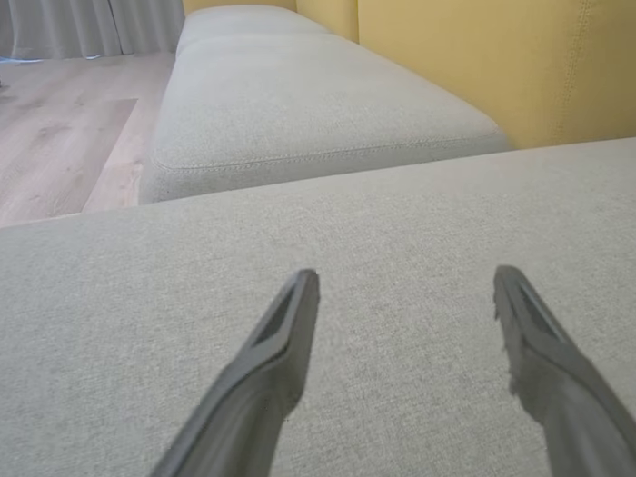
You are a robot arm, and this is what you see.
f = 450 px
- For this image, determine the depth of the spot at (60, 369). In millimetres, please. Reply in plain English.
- Looking through the camera, the spot at (60, 369) is about 247 millimetres away.
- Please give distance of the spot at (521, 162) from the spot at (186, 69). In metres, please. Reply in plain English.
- Measured in 3D, the distance from the spot at (521, 162) to the spot at (186, 69) is 0.841 metres.
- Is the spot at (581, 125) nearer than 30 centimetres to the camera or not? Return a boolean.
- false
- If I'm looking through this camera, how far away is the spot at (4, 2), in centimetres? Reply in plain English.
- From where the picture was taken, the spot at (4, 2) is about 316.4 centimetres away.
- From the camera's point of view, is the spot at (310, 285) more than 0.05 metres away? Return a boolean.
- true
